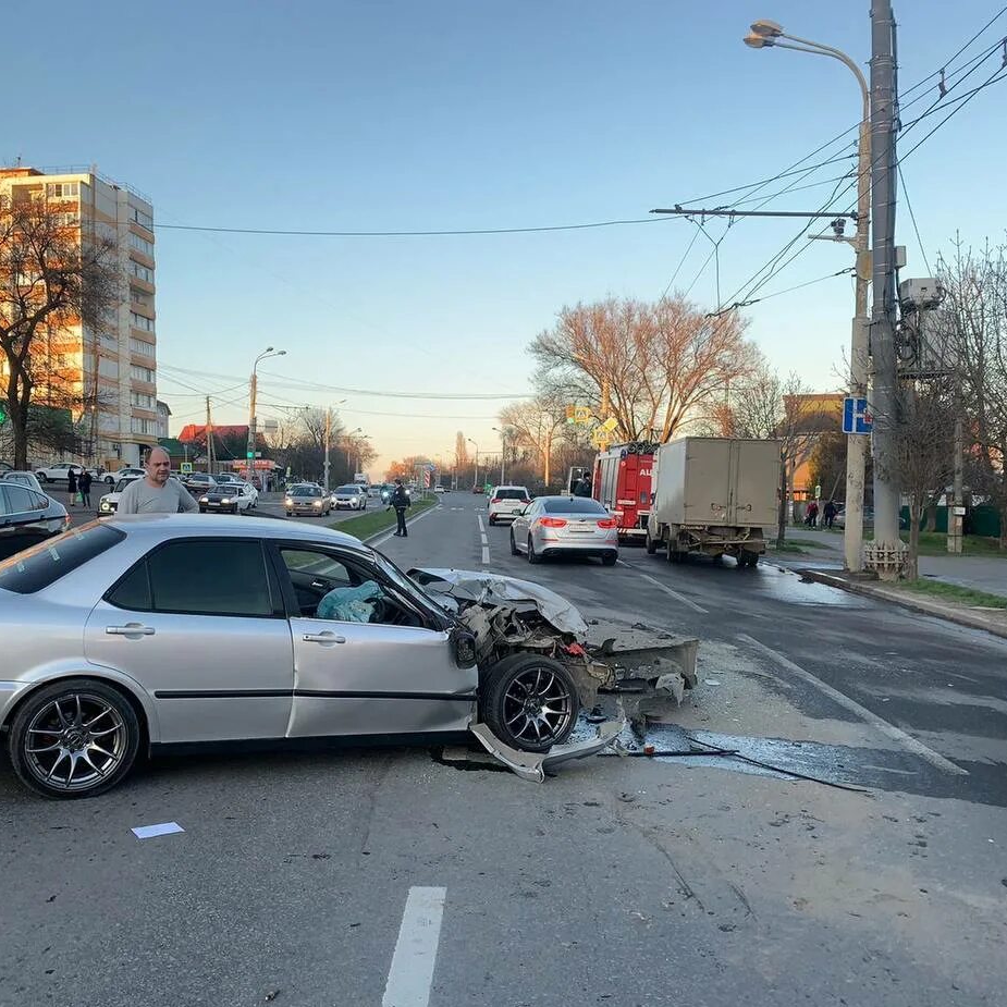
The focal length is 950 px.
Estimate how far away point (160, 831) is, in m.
4.62
